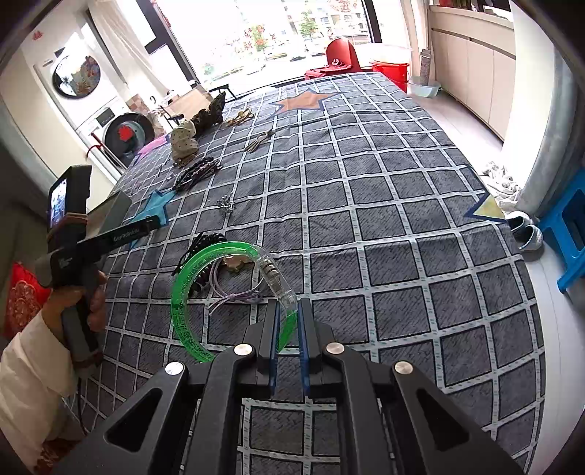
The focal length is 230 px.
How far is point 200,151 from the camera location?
372mm

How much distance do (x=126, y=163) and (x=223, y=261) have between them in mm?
1868

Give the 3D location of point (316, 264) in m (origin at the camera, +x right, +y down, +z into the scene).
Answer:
(0.023, 0.011, 0.174)

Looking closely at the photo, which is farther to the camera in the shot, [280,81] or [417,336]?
[280,81]

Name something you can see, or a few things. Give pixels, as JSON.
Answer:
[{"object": "blue stool", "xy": [570, 234]}, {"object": "green bangle", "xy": [180, 295]}]

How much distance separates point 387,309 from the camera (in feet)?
0.455

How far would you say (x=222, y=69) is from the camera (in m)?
1.580

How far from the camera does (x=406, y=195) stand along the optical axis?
18.3 cm

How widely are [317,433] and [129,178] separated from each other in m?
0.646

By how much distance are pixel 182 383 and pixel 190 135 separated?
1.444 ft

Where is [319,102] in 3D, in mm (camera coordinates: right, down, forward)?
(60, -269, 344)

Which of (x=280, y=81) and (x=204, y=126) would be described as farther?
(x=280, y=81)

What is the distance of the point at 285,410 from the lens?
0.397ft

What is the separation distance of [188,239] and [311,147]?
186 mm

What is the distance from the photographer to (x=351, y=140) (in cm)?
24.7

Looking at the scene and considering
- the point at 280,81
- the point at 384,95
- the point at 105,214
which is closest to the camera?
the point at 384,95

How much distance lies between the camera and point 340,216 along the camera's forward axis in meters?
0.192

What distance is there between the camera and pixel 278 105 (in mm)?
389
